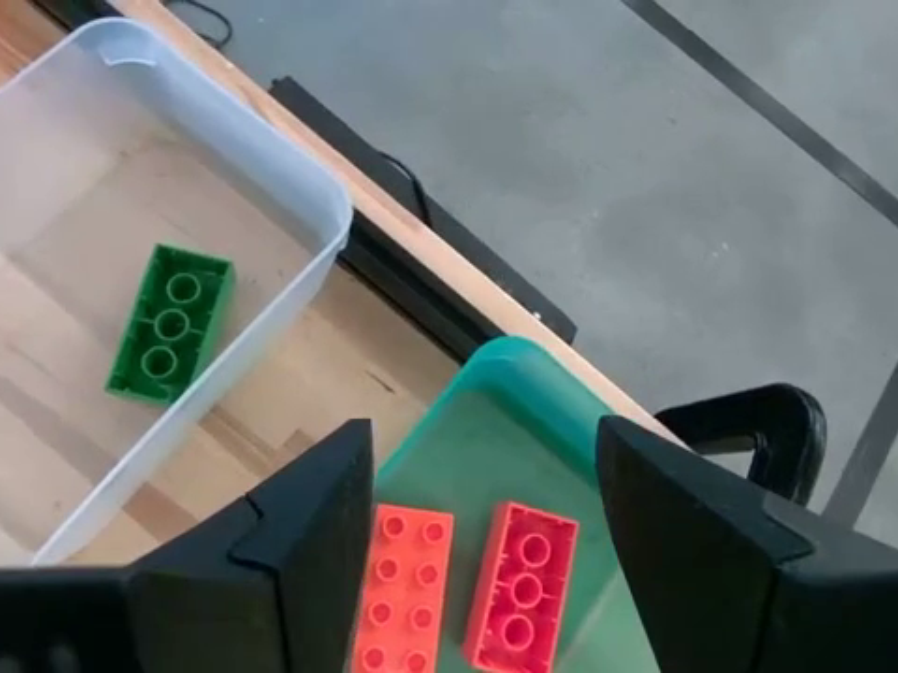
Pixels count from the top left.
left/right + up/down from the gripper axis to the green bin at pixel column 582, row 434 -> Right 5.3cm; down 7.4cm
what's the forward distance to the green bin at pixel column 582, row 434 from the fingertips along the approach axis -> 13.2cm
